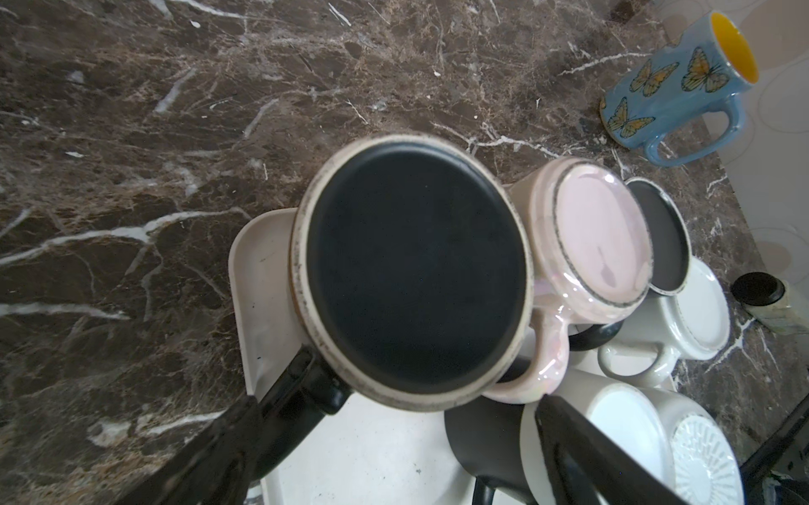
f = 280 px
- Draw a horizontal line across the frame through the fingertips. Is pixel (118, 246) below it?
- No.
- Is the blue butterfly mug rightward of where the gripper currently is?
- Yes.
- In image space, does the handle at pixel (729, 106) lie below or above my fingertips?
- The handle at pixel (729, 106) appears above the fingertips in the image.
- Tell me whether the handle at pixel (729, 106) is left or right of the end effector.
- I'm going with right.
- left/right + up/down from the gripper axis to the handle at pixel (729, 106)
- Move the gripper 13.6 inches to the right and 3.3 inches up.
